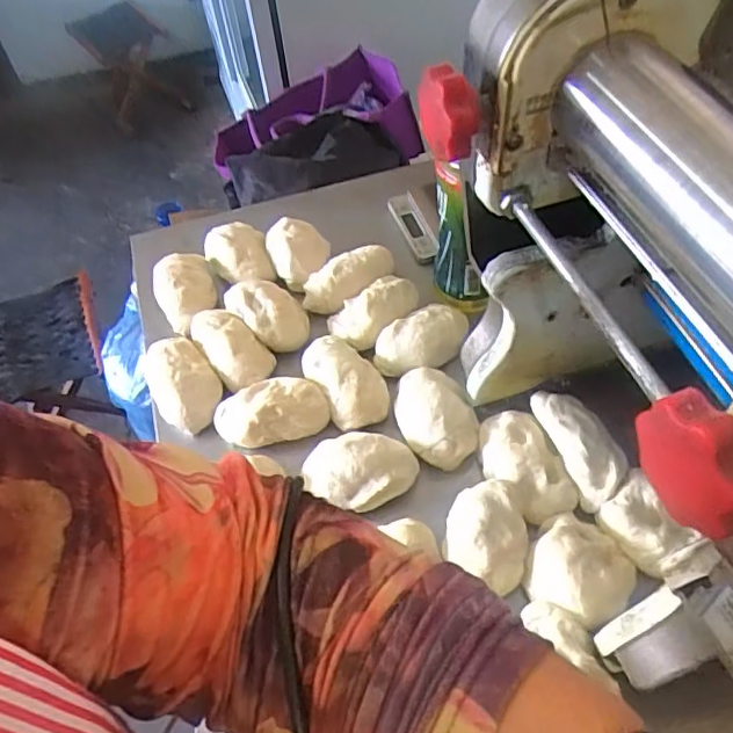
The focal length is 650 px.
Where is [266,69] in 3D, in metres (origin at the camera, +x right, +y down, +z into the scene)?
(-0.169, -0.502, 1.098)

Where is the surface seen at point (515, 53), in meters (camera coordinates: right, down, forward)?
(0.070, -0.147, 0.307)

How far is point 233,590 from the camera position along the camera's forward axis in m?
0.219

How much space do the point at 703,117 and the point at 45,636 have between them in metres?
0.402

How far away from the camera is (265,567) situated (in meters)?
0.225

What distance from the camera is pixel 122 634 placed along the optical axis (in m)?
0.202

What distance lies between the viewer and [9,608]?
0.183m

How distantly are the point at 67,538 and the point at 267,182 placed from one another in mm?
708

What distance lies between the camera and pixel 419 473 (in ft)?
1.799

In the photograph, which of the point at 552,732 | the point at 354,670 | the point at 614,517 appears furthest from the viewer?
the point at 614,517

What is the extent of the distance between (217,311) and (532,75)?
0.403 m

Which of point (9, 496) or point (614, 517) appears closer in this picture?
point (9, 496)

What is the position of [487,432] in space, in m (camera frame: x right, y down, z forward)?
(0.101, 0.055, 0.544)

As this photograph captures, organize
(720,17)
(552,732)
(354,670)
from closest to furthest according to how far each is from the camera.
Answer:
(552,732) < (354,670) < (720,17)

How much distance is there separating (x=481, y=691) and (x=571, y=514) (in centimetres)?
33.7

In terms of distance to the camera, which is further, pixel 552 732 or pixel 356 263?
pixel 356 263

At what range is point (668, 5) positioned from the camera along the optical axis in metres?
0.309

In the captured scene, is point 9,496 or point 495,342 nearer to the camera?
point 9,496

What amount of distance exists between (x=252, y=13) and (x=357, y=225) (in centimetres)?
47.4

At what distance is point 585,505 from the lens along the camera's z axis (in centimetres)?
51.1

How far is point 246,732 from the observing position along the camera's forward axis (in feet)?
0.751

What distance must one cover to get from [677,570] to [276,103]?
0.982m

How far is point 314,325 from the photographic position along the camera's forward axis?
2.139ft
